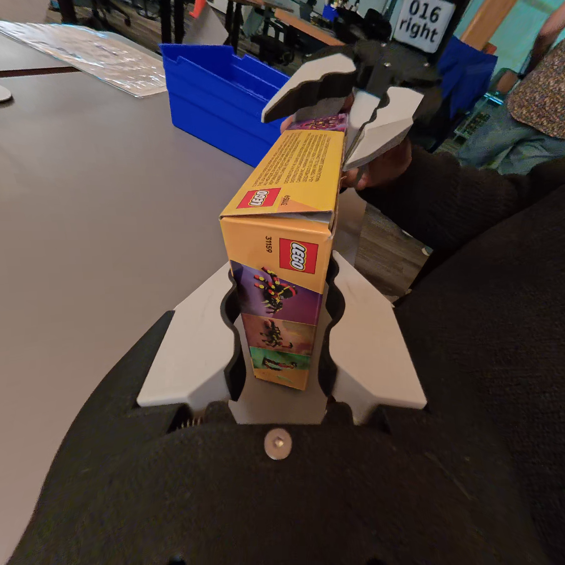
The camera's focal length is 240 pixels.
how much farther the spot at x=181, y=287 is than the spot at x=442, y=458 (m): 0.180
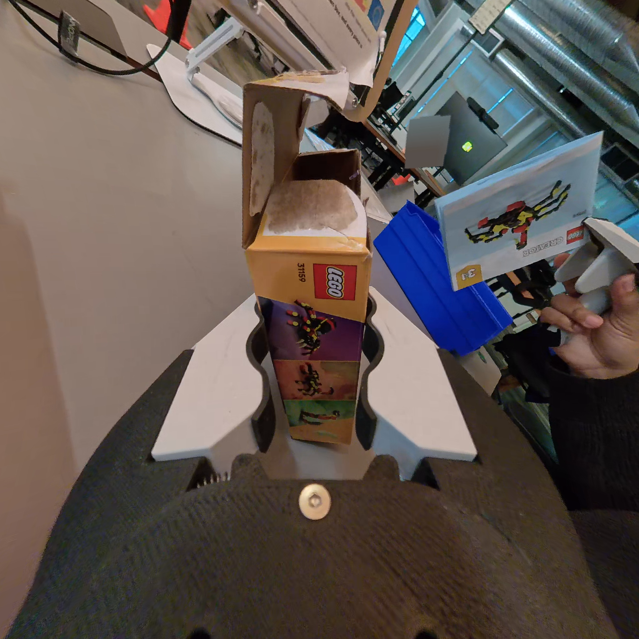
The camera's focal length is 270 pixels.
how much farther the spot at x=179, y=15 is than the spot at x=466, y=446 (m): 1.315
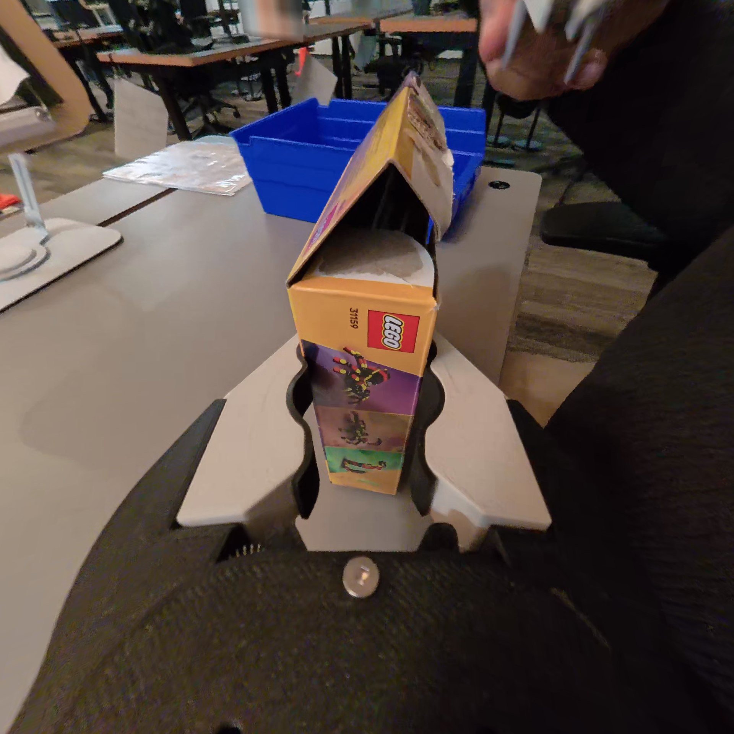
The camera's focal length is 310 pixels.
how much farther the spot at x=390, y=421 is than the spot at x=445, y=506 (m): 0.062
